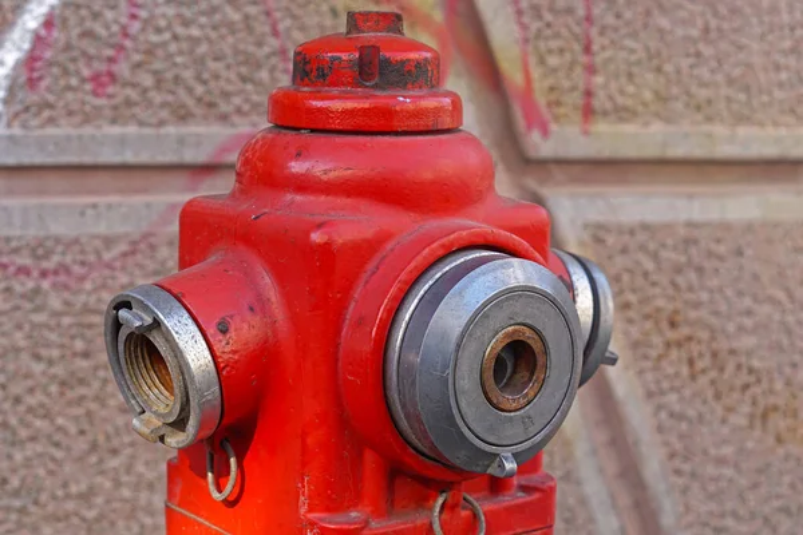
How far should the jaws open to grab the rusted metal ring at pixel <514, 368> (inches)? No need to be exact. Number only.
2

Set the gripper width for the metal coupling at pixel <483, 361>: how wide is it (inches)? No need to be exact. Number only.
5

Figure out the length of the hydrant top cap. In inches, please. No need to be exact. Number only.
5

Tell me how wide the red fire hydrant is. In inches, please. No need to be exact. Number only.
13

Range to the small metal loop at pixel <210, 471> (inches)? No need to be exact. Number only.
46

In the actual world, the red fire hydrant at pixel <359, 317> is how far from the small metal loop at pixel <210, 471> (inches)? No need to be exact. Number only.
7

